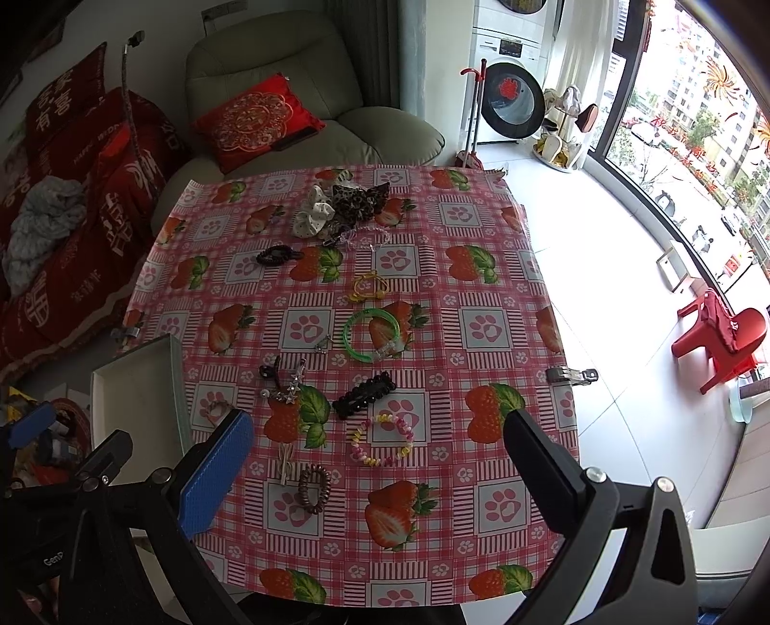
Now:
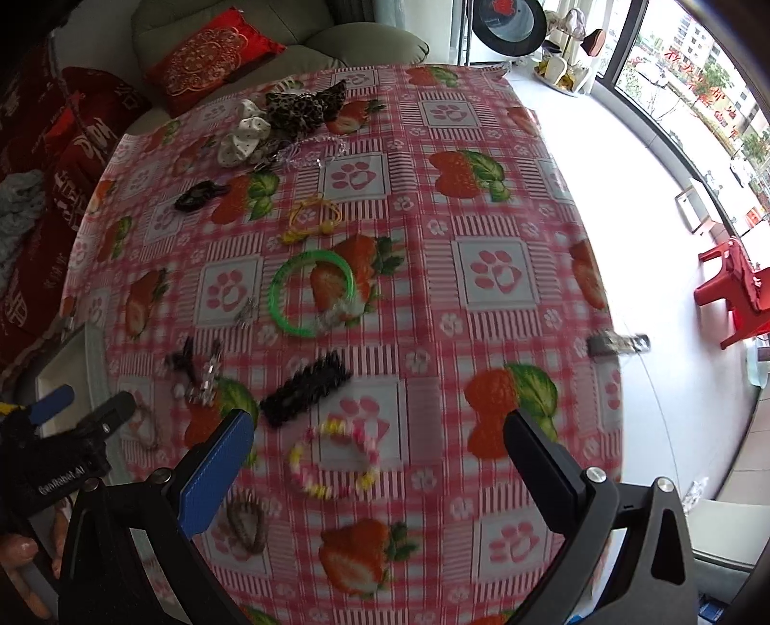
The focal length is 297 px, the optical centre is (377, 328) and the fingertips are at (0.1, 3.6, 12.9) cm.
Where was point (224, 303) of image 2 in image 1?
[305, 336]
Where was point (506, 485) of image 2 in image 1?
[494, 461]
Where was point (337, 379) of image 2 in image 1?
[387, 389]
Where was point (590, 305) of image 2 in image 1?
[549, 350]
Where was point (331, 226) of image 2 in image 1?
[383, 294]
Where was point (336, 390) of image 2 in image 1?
[386, 396]
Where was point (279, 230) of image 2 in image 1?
[345, 292]
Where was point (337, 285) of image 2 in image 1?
[387, 332]
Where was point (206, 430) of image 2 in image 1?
[284, 422]
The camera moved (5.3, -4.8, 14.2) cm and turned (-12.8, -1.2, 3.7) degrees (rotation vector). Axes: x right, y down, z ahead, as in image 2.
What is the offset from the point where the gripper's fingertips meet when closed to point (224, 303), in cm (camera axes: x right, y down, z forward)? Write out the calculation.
In image 1: (305, 336)
Lens distortion: too large to triangulate
Estimated depth ≈ 25.7 cm
Right of the camera ≈ -14.7 cm
Down from the camera ≈ -2.4 cm
From the fingertips = (right, down, depth) − fingertips = (-14.7, -2.4, 25.7) − (0.1, 3.6, 12.9) = (-14.8, -6.0, 12.8) cm
Would closing now pinch that exact spot? no
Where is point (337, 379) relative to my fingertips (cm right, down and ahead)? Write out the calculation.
In image 1: (387, 389)
Lens distortion: small
With the camera's turn undone = (387, 389) rotated by (12.8, 1.2, -3.7) degrees = (395, 321)
Disparity in x = 395 − 337 = 58 px
Pixels from centre = 395 − 377 = 18 px
Depth = (focal length × move right − pixels from centre × move ahead) ÷ disparity = (297 × 5.3 − 18 × 14.2) ÷ 58 = (1574.1 − 255.6) ÷ 58 = 1318.5 ÷ 58 = 22.7 cm
Right of the camera = (x − centre x) × depth ÷ focal length = (337 − 377) × 22.7 ÷ 297 = -3.1 cm
Down from the camera = (y − centre y) × depth ÷ focal length = (379 − 328) × 22.7 ÷ 297 = 3.9 cm
From the fingertips = (right, down, depth) − fingertips = (-3.1, 3.9, 22.7) − (0.1, 3.6, 12.9) = (-3.2, 0.3, 9.8) cm
Would closing now pinch that exact spot? no
